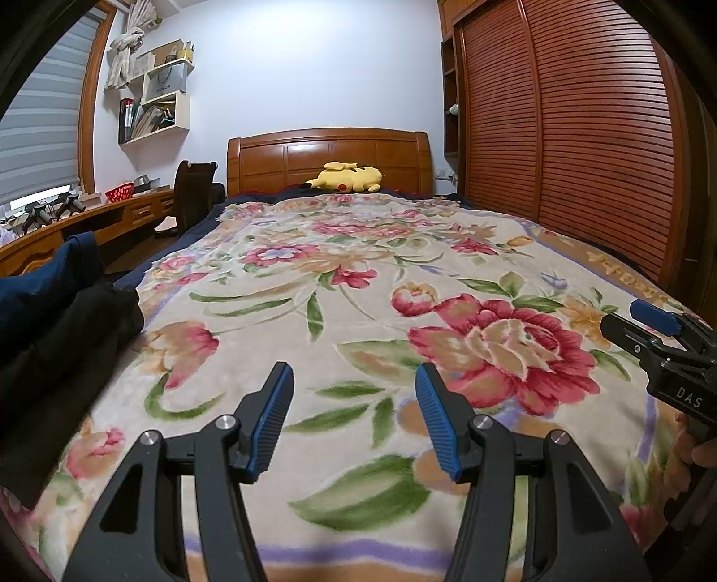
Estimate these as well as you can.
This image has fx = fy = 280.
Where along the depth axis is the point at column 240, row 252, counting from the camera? around 72 centimetres
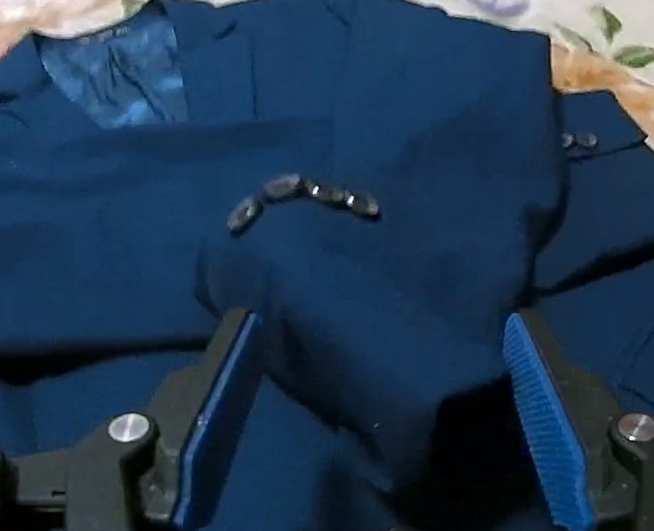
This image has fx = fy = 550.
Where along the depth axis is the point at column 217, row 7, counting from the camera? around 43 centimetres
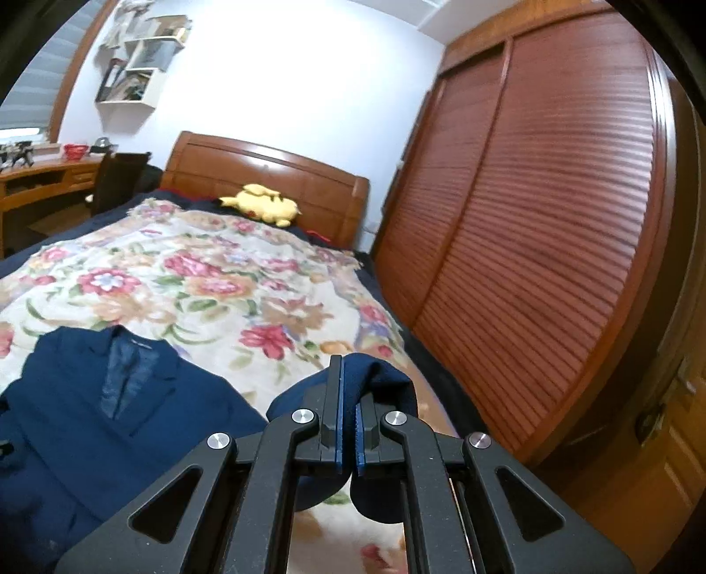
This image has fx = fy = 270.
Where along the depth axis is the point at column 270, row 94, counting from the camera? around 149 centimetres
